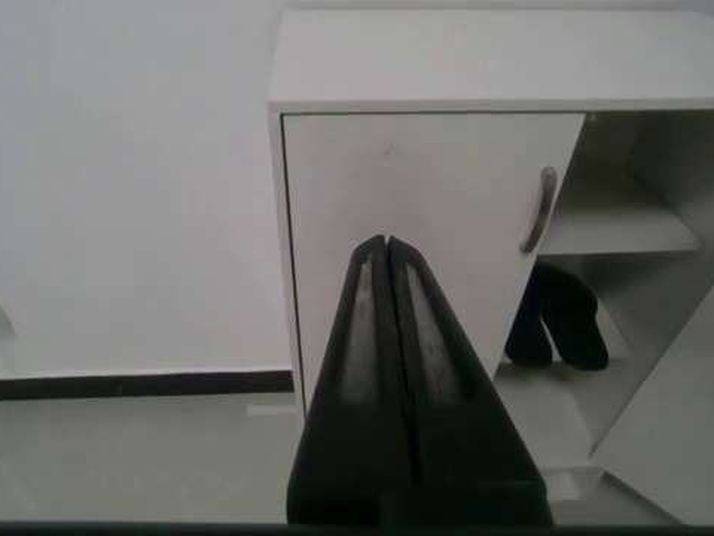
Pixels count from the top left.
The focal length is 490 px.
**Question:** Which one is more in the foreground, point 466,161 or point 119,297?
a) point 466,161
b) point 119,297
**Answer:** a

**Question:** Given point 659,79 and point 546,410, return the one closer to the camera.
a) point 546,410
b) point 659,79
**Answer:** b

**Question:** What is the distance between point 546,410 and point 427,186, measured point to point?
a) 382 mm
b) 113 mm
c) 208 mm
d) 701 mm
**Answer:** d

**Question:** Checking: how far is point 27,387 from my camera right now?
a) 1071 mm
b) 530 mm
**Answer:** a

